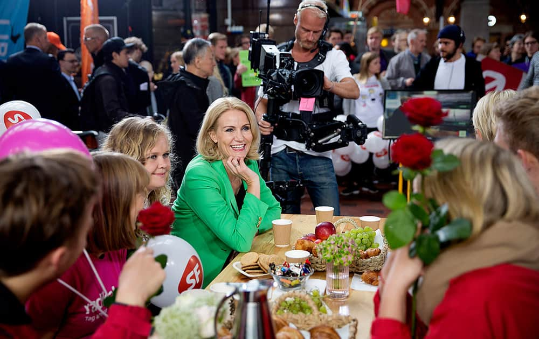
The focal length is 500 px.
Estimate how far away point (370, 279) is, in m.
1.782
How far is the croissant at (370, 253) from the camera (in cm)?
187.2
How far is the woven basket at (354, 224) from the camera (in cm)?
185.0
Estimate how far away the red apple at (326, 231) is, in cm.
209.9
